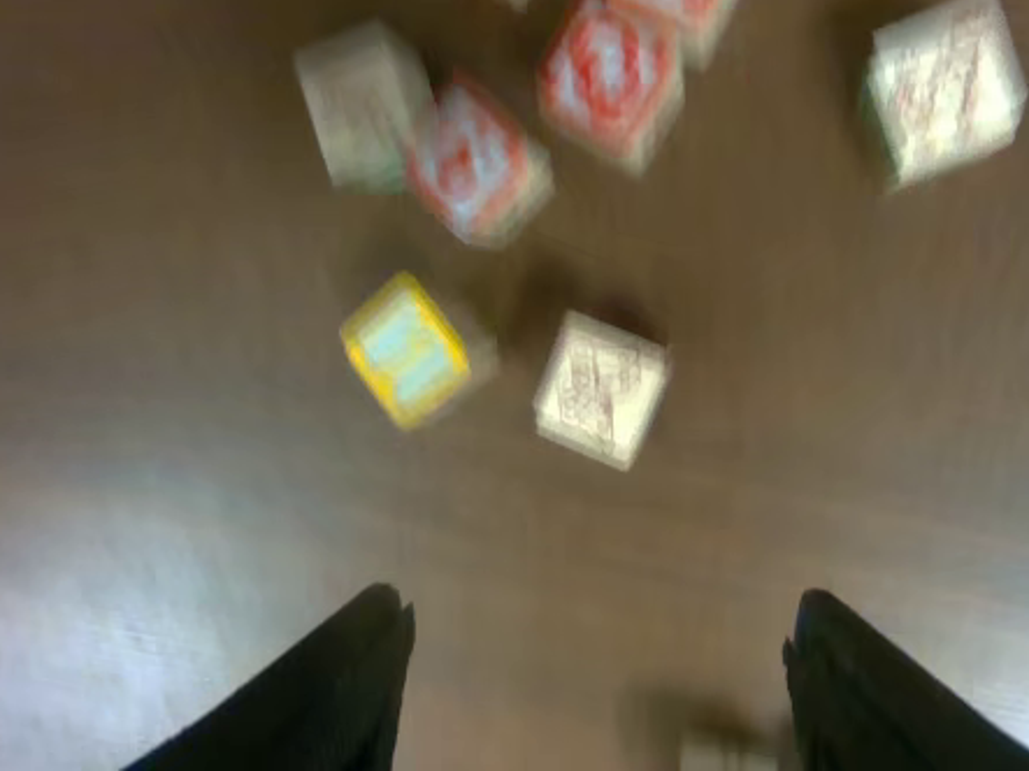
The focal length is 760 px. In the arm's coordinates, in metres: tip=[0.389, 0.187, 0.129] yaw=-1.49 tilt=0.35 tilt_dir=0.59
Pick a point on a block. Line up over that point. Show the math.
Block: pixel (605, 384)
Spot straight below the gripper: (677, 406)
Offset right in the image ≈ -0.018 m
Offset up in the image ≈ 0.012 m
Image right, in the arm's axes = (cos(yaw), sin(yaw)) = (cos(-1.49), sin(-1.49)) = (0.081, -0.997)
Image up, in the arm's axes = (-sin(yaw), cos(yaw)) = (0.997, 0.081)
Move = offset right · image right + offset up · image up = -0.018 · (0.081, -0.997) + 0.012 · (0.997, 0.081) = (0.011, 0.019) m
Target = tip + move = (0.389, 0.187) + (0.011, 0.019) = (0.400, 0.206) m
Length of the move = √(0.011² + 0.019²) = 0.022 m
Already lined up (within 0.02 m)? 0.022 ≥ 0.02, so no
